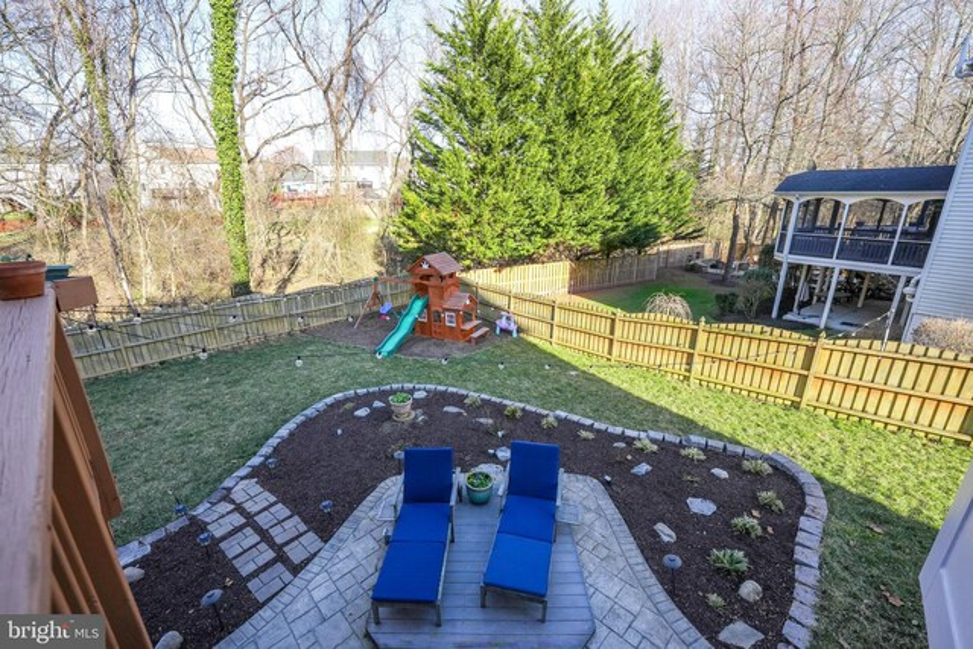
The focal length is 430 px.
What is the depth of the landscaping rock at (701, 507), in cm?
565.6
